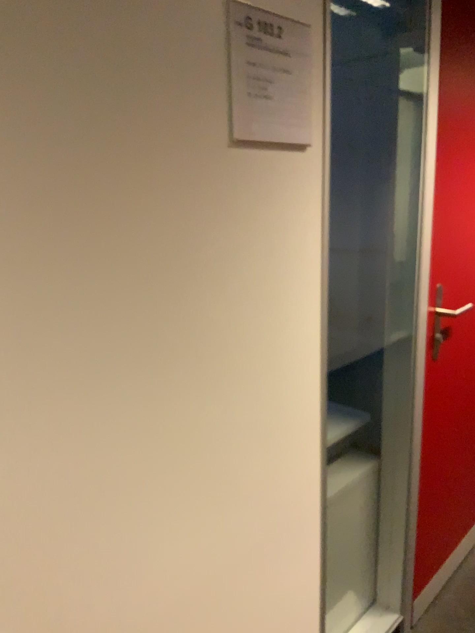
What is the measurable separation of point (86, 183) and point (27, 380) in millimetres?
262

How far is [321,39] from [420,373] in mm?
976

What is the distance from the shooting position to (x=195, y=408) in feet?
2.93

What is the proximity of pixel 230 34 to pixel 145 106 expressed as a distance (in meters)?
0.21

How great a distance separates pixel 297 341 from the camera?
42.8 inches

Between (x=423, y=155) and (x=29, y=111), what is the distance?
109cm

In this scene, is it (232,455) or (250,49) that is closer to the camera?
(250,49)

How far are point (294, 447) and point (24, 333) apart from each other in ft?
2.17

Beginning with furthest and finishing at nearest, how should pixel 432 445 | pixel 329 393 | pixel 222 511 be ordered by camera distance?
pixel 329 393 > pixel 432 445 > pixel 222 511

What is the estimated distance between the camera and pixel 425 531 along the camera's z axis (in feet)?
6.14

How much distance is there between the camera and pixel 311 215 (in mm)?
1076

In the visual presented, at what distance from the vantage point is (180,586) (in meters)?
0.92

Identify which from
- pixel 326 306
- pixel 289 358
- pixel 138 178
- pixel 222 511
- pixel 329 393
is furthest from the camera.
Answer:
pixel 329 393

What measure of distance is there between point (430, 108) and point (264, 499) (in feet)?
3.50

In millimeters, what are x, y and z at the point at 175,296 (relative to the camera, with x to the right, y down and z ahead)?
(-94, -20, 830)

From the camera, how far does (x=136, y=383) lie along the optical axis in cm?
79

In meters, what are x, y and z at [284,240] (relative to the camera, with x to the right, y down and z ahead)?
(0.09, -0.13, 1.02)

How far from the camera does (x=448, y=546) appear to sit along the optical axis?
1.96 m

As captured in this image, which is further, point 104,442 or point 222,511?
point 222,511

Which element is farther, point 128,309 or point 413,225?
point 413,225

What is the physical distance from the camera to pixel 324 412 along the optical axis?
4.39 ft

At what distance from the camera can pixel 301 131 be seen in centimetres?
101

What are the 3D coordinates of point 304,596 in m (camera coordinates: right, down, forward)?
(0.16, 0.66, 1.23)
